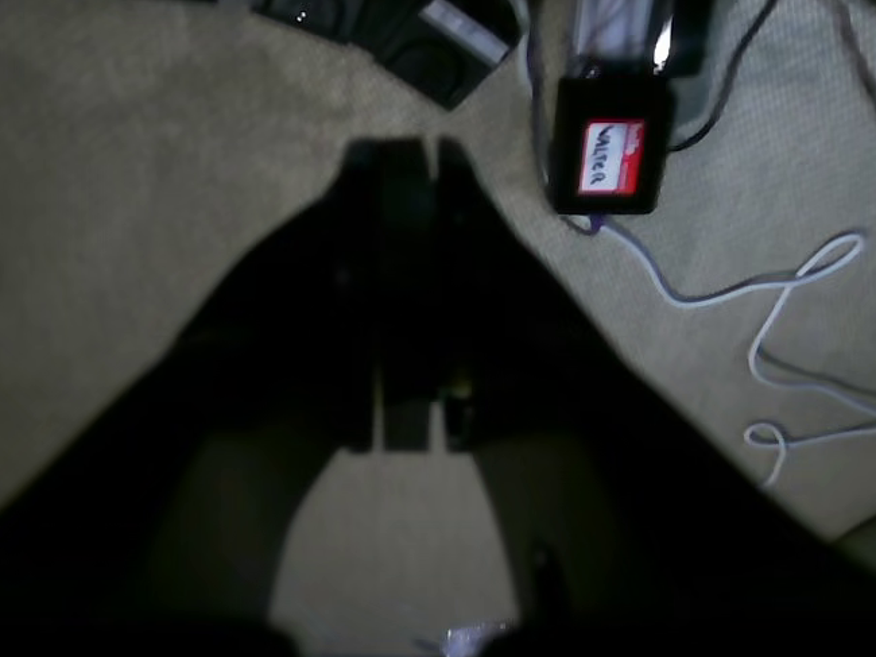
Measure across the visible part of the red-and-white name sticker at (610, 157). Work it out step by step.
Physical span ≈ 6.6 cm
Opposite edges: (609, 194), (613, 120)
Apparent span = √((613 − 609)² + (194 − 120)²) = 74 px
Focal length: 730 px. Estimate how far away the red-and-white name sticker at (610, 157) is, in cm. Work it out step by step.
Distance from the camera = focal length × physical span ÷ apparent span = 730 × 6.6 ÷ 74 = 65.1 cm
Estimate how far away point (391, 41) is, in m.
0.584
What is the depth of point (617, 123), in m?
0.609
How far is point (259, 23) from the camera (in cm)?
60.6
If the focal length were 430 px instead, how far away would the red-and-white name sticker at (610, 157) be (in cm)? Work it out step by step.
Distance from the camera = focal length × physical span ÷ apparent span = 430 × 6.6 ÷ 74 = 38.4 cm
